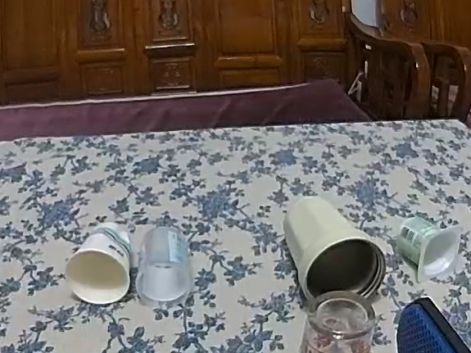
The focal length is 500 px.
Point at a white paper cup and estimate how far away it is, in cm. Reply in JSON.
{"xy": [100, 264], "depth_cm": 52.6}
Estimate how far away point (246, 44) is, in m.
1.578
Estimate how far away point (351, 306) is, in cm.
37.1
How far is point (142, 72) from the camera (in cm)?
159.2
